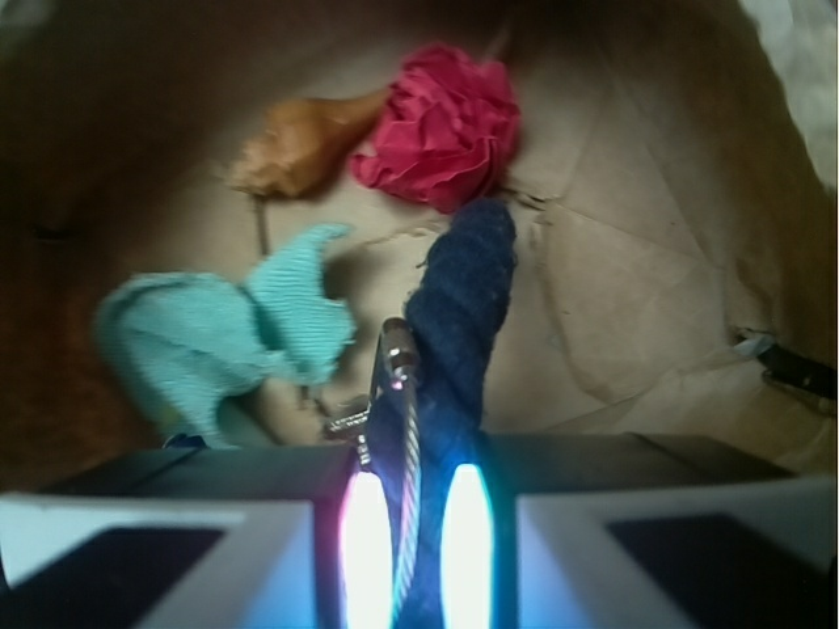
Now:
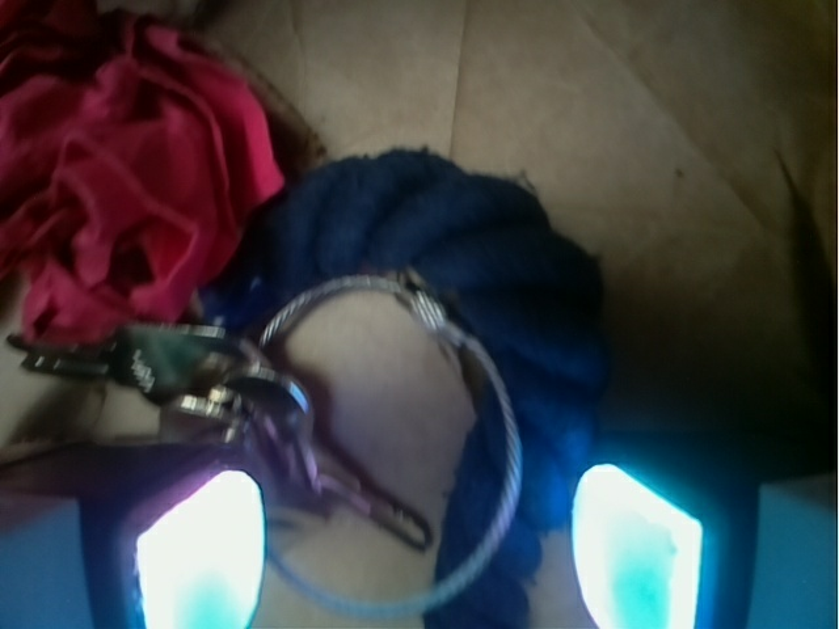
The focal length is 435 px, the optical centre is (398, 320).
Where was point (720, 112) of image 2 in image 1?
[700, 202]
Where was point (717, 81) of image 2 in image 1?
[703, 188]
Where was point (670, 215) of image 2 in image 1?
[662, 243]
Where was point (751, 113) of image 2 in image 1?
[716, 206]
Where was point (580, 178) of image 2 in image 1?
[624, 215]
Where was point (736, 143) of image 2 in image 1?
[704, 218]
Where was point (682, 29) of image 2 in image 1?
[692, 160]
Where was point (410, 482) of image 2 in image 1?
[503, 334]
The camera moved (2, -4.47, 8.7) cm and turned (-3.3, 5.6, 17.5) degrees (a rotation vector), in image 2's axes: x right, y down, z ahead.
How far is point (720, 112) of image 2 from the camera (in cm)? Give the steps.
Match in image 1: (700, 202)
Lens distortion: too large to triangulate
Depth by eye ≈ 7.0 cm
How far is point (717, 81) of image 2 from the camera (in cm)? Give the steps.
Match in image 1: (703, 188)
Lens distortion: too large to triangulate
Depth by eye ≈ 7.0 cm
